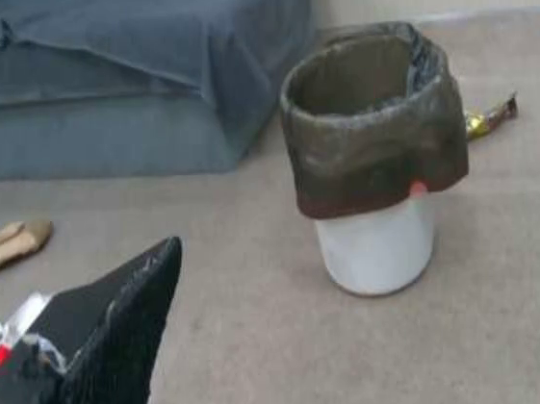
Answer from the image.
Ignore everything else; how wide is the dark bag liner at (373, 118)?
26 cm
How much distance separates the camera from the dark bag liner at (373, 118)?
63 cm
